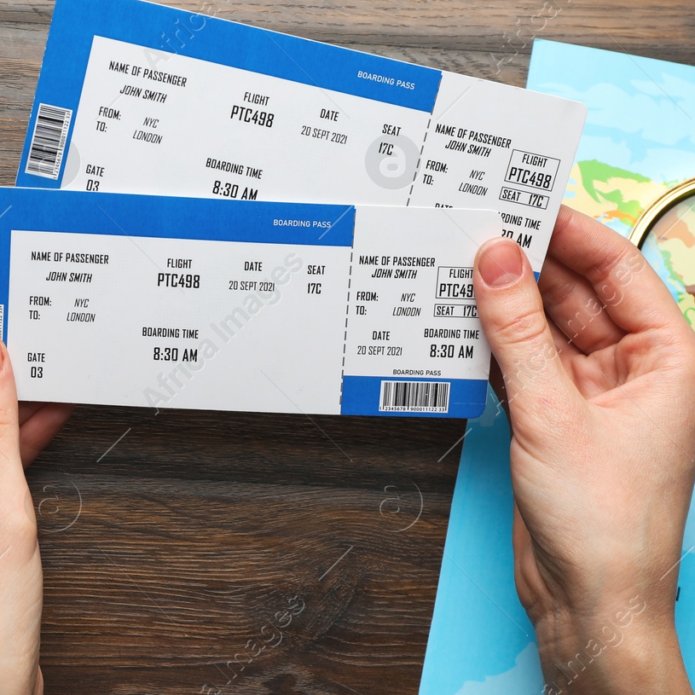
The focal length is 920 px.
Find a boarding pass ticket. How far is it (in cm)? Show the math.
Pixel: (284, 121)
Opposite edges: (38, 84), (570, 162)
Size in the image = sqrt((570 - 38)**2 + (162 - 84)**2) = 538 px
Actual size ~ 17.1 cm
Distance = focal length * actual size / size in the image = 920 * 17.1 / 538 = 29.2 cm
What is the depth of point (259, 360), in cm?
29.2
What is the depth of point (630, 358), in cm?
29.4
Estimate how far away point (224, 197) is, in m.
0.29
